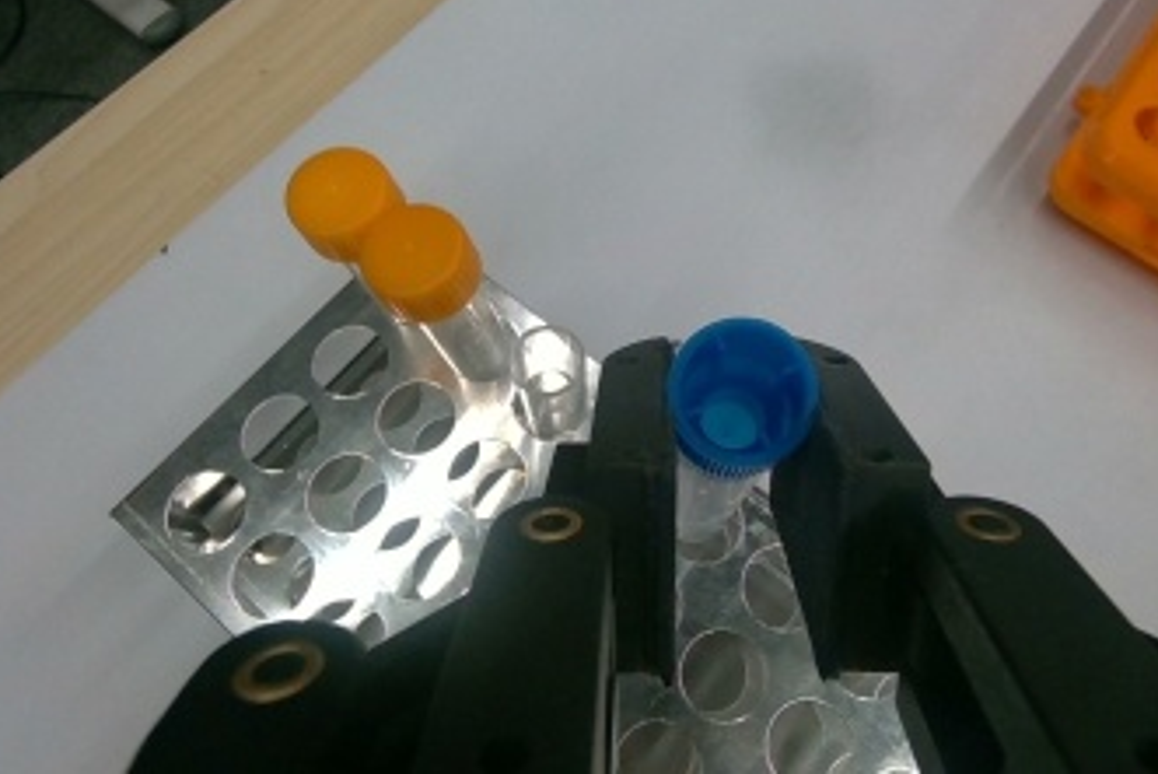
**I'm curious how wide the orange-capped tube at x=421, y=253 is. (Unit: mm) A rough figure will do.**
17

**camera to the orange-capped tube at x=421, y=253 distance pls
(Unit: mm) A rough figure will do.**
143

